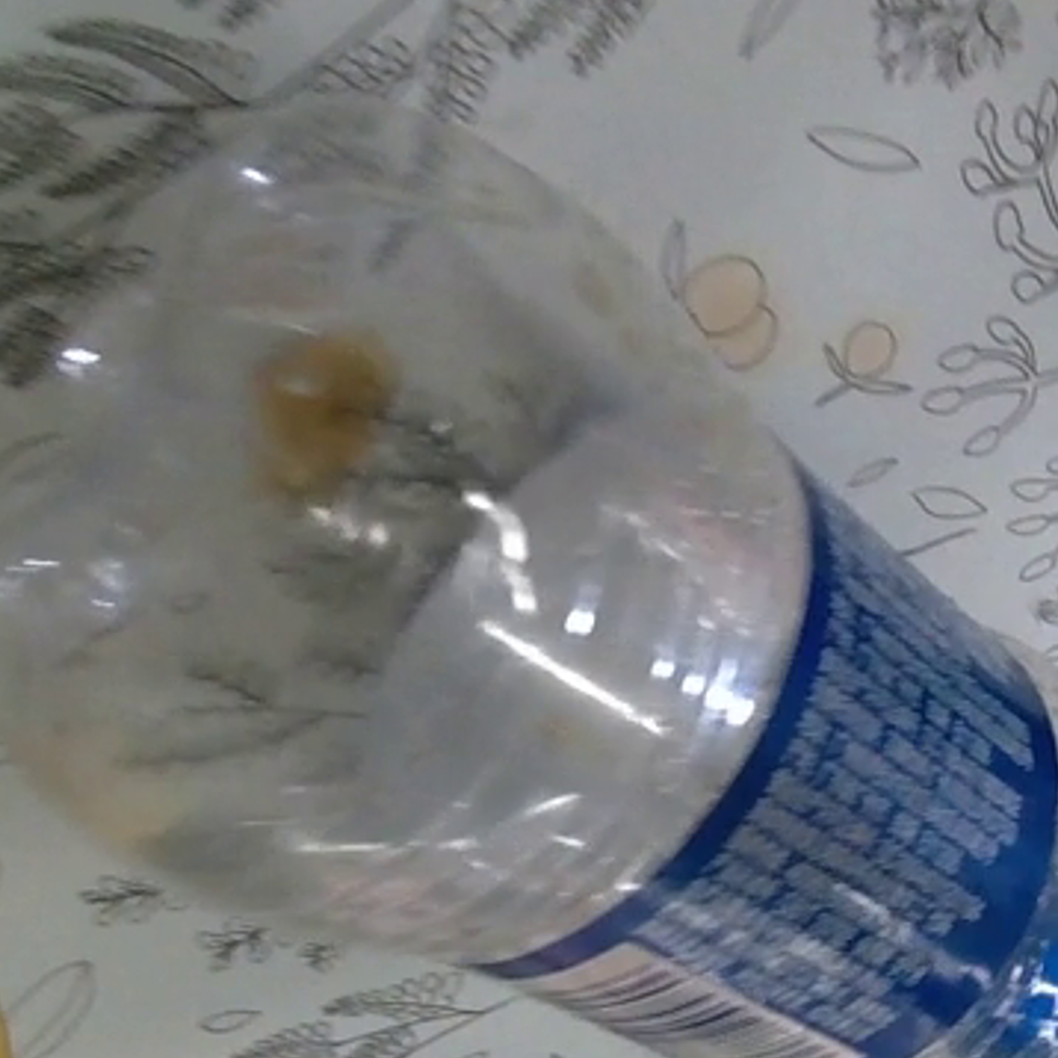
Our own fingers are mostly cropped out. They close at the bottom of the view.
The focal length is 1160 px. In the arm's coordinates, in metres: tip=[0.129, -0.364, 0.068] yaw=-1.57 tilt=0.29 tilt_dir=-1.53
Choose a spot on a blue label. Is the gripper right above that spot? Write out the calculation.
Blue label: pixel (855, 888)
Where the gripper would land: (571, 998)
Gap right in the image: about 0.023 m
Gap up in the image: about 0.008 m
Image right, in the arm's axes = (cos(yaw), sin(yaw)) = (cos(-1.57), sin(-1.57)) = (0.001, -1.000)
Image up, in the arm's axes = (-sin(yaw), cos(yaw)) = (1.000, 0.001)
Move = gap right * image right + gap up * image up = 0.023 * (0.001, -1.000) + 0.008 * (1.000, 0.001) = (0.008, -0.023) m
New position = tip + move = (0.129, -0.364) + (0.008, -0.023) = (0.137, -0.387) m
Distance to move = sqrt(0.008^2 + (-0.023)^2) = 0.024 m
Lined up (within 0.02 m)? 0.024 >= 0.02, so no
